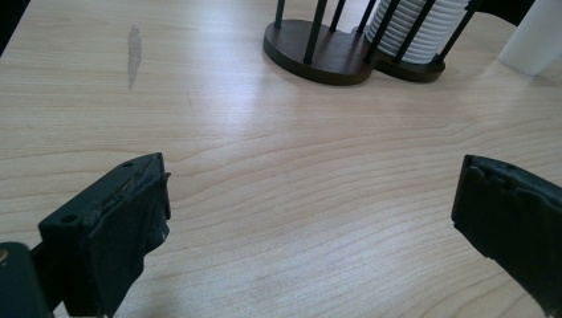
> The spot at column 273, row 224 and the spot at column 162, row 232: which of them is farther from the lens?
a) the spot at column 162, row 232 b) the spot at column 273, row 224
b) the spot at column 273, row 224
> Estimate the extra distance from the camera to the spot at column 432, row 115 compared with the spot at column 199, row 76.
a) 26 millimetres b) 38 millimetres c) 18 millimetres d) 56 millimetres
b) 38 millimetres
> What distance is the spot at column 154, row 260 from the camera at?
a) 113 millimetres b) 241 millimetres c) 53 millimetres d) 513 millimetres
a) 113 millimetres
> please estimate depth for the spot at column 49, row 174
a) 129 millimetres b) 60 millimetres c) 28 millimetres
a) 129 millimetres
